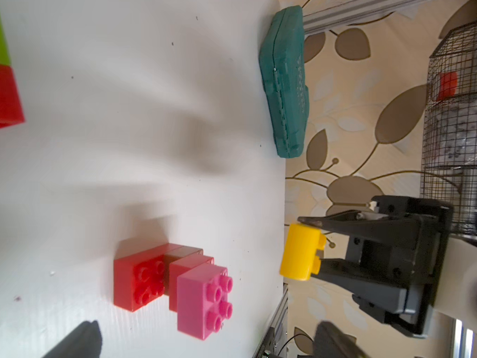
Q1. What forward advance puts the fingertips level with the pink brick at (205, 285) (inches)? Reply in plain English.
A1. Depth-wise, along the approach, the pink brick at (205, 285) lies in front of the fingers by 1.5 in.

